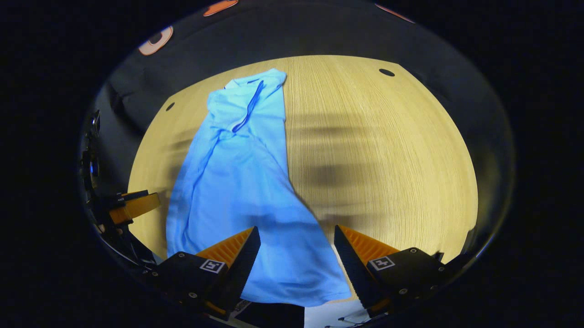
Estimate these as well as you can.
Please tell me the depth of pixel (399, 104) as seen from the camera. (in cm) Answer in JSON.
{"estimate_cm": 24}
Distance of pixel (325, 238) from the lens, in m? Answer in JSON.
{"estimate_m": 0.16}
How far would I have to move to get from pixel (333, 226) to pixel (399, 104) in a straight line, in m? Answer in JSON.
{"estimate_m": 0.32}
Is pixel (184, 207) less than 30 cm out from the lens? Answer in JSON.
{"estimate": true}
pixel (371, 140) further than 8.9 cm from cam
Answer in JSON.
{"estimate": true}
